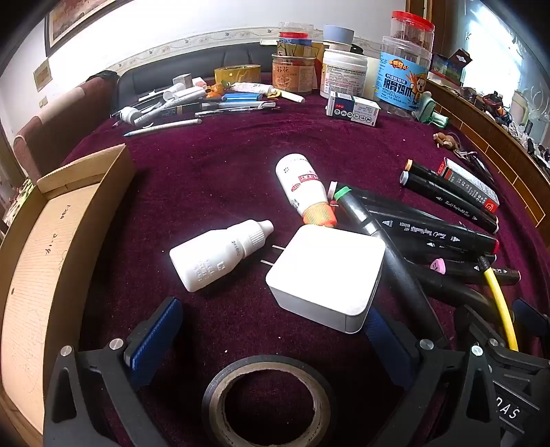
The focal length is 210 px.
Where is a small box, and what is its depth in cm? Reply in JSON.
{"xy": [354, 108], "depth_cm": 24.7}
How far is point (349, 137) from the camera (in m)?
0.231
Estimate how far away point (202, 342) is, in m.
0.099
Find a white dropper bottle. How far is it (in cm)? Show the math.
Position in the image: (220, 256)
Edges: (215, 229), (233, 268)
Size in pixels = √((233 − 215)² + (268 − 229)²) = 43 px
Physical size ≈ 2.3 cm
Distance = focal length × physical size / size in pixels = 210 × 2.3 / 43 = 11.2 cm
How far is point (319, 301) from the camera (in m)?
0.082
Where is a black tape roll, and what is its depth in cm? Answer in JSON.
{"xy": [271, 395], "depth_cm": 8.3}
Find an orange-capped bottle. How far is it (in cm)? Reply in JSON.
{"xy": [304, 189], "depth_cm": 13.8}
